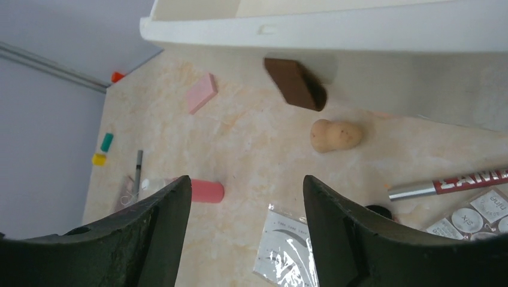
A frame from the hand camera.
Question: Taking x as the pixel column, increasing rightward, which object would argmin over x return: the silver-red tube or the eyebrow card at (287, 248)?
Answer: the eyebrow card

Question: Which edge of the photo, left or right, is the peach sponge at (335, 135) nearer to?
Answer: right

Question: After a horizontal mirror of the image, is the brown sponge at (296, 84) found to the right or left of the silver-red tube?
Answer: right

Question: Would a small leftward shift of the gripper, as seen by the wrist camera, take it away from or toward the peach sponge at (335, 135)?
Answer: away from

Question: Applying a synthetic depth-of-field filter focused right near the lens, which would lose less detail, the brown sponge at (296, 84) or the silver-red tube?
Answer: the brown sponge

Question: Would it be incorrect to say the brown sponge at (296, 84) sits farther from the lens than the eyebrow card at (287, 248)?
Answer: yes

